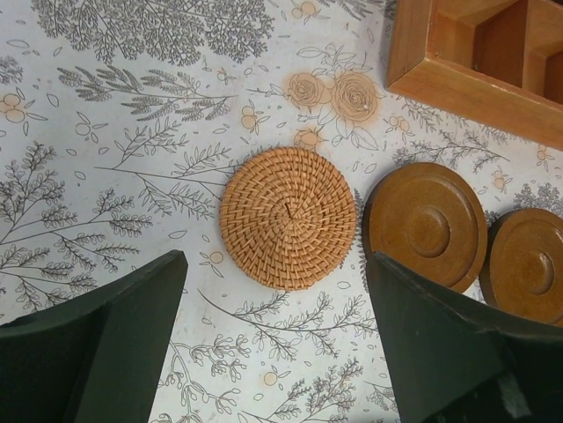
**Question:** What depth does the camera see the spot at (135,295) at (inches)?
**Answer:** 3.9 inches

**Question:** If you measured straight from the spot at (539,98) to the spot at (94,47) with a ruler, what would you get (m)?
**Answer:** 0.318 meters

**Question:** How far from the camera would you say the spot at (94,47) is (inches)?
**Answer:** 8.6 inches

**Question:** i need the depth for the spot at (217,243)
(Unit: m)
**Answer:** 0.228 meters

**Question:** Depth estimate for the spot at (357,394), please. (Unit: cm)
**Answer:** 24.6 centimeters

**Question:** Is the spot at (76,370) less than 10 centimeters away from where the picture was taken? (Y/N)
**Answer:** Y

